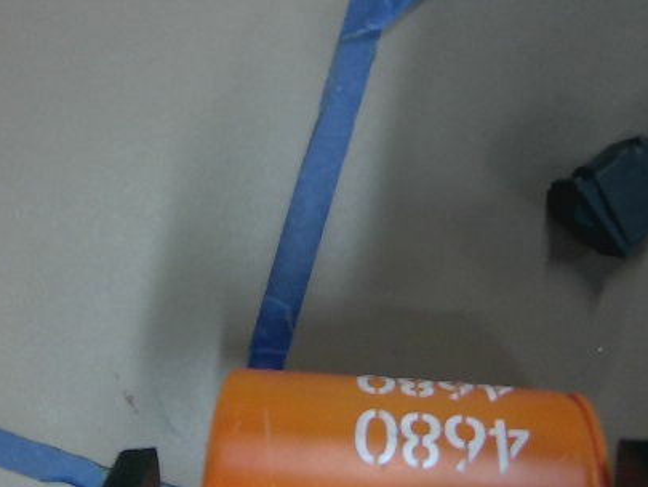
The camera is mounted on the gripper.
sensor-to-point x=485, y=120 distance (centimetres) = 18
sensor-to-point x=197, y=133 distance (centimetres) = 19
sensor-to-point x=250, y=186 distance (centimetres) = 19
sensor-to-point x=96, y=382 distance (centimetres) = 20
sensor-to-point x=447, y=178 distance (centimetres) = 18
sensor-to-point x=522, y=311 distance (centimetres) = 19
